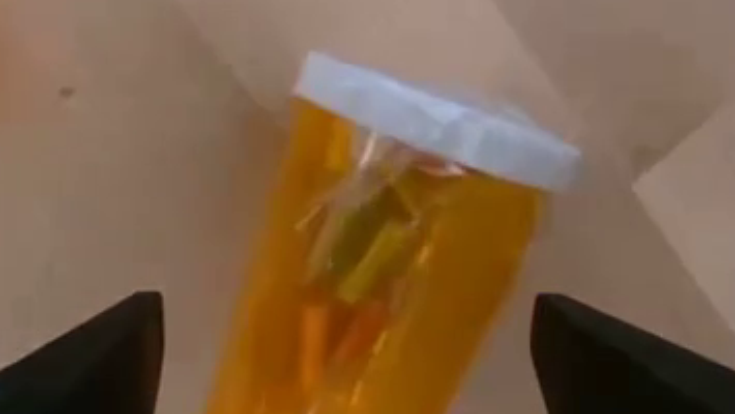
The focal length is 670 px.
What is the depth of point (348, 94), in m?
0.096
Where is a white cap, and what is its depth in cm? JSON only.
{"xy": [435, 121], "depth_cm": 8.9}
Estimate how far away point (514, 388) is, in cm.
14.5
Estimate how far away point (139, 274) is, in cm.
13.2
